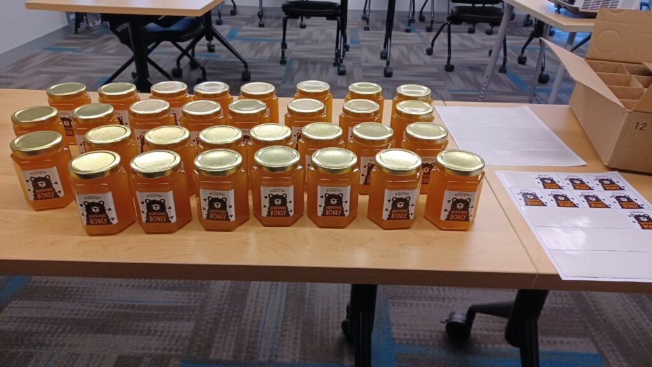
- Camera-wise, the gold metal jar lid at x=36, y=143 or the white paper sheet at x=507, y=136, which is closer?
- That would be the gold metal jar lid.
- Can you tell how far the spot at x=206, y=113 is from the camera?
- I'd say 31.2 inches.
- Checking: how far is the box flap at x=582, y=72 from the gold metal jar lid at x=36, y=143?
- That's roughly 29.9 inches.
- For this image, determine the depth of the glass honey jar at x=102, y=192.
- About 26.2 inches.
